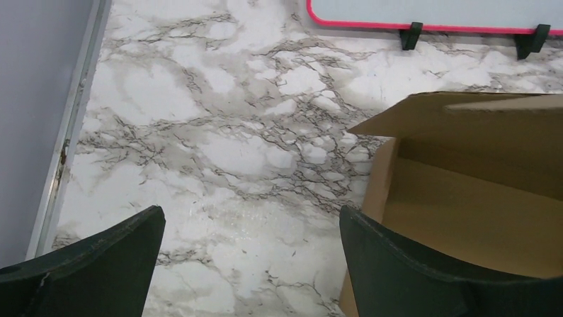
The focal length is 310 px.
Question: Could you estimate how far the metal rail at (69, 142) is from the fingertips of the gripper? Measure in metres.
Answer: 0.336

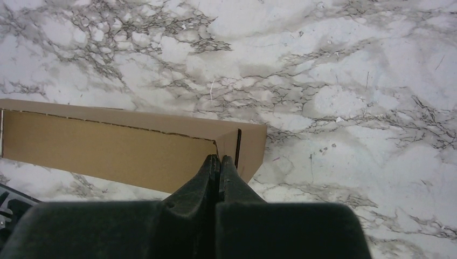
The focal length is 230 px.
Question: Could you estimate how far the box at (108, 151) is from the fingertips of the gripper? Measure in metres.
Answer: 0.117

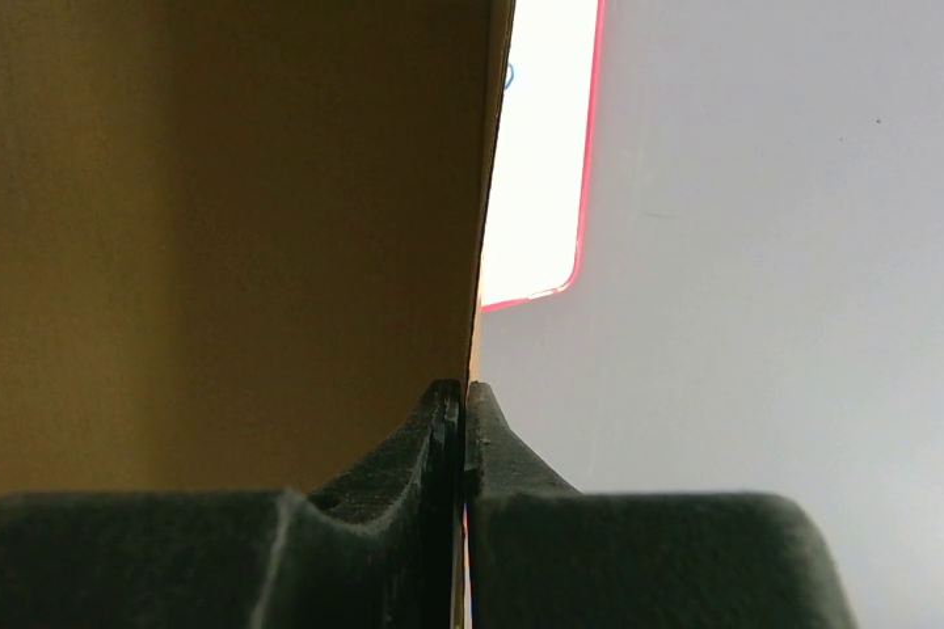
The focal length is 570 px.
Question: Could you estimate how far the cardboard at (186, 197) is from the fingertips of the gripper? Measure in metres.
Answer: 0.113

